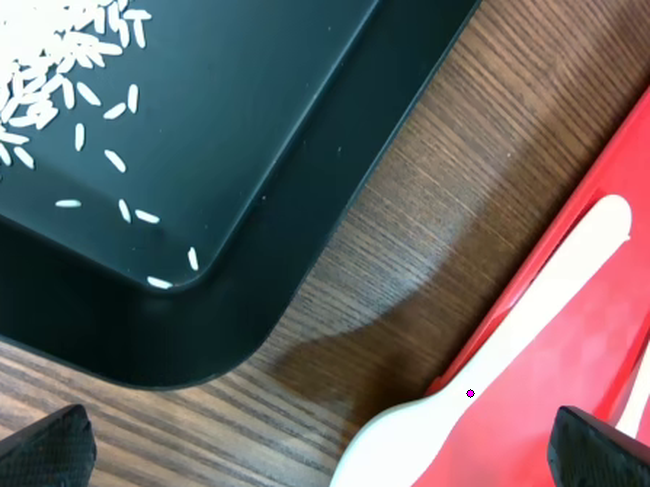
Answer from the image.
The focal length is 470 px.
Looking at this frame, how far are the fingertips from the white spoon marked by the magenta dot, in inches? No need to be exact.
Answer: 3 inches
